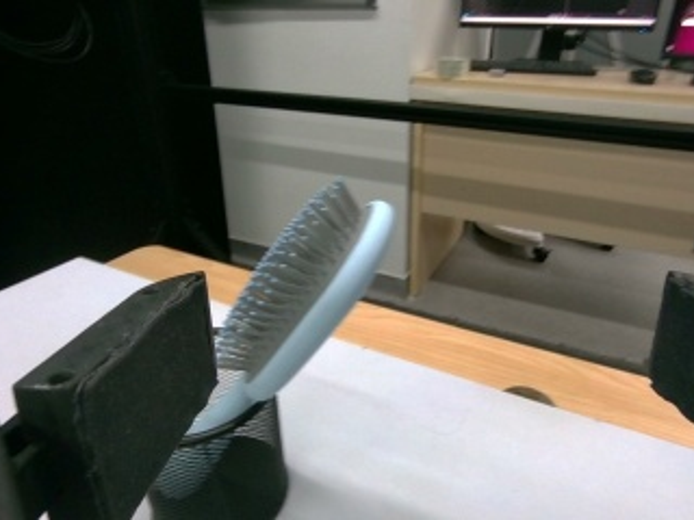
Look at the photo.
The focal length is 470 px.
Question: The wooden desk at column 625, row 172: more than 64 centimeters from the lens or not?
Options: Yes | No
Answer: Yes

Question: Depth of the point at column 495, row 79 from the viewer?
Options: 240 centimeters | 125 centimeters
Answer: 125 centimeters

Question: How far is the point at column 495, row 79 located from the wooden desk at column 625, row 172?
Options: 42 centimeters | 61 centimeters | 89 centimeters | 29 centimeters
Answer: 42 centimeters

